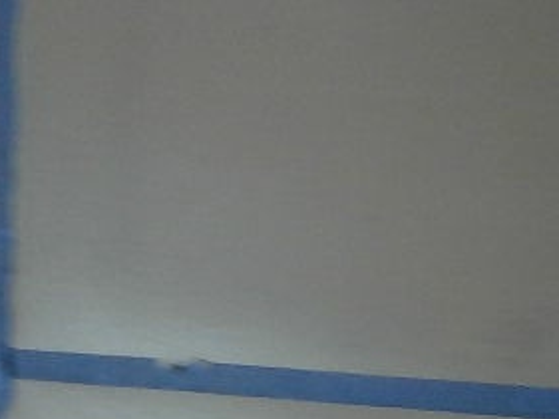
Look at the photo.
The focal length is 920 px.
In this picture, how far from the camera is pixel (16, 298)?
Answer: Its depth is about 31.2cm.
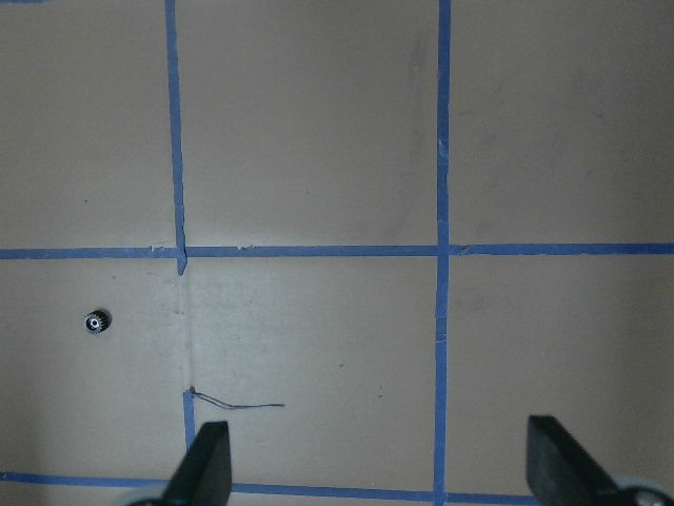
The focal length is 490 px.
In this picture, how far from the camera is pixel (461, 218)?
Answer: Its depth is about 43.6cm.
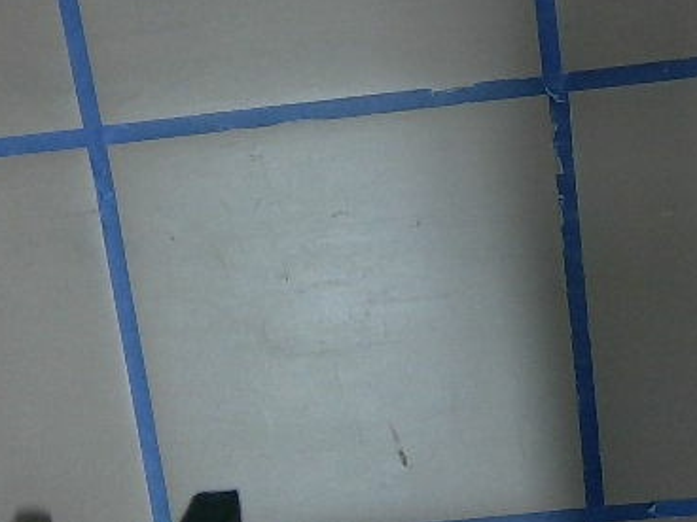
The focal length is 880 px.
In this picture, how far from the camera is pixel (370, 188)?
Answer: Its depth is about 45.7cm.
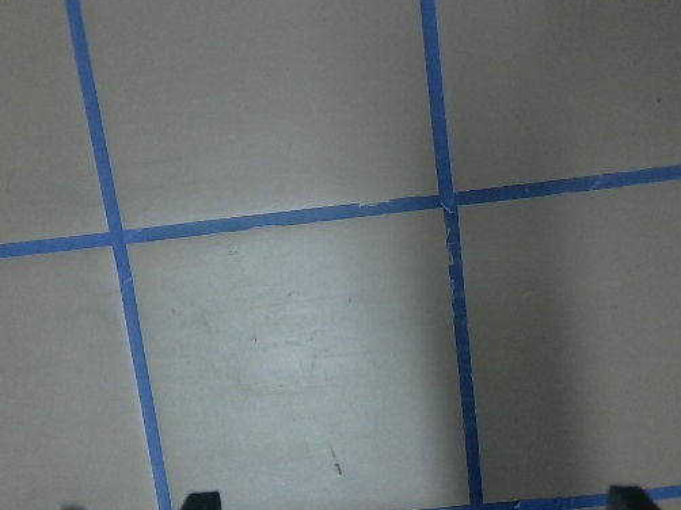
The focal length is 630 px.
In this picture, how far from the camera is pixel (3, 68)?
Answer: Its depth is about 44.9cm.
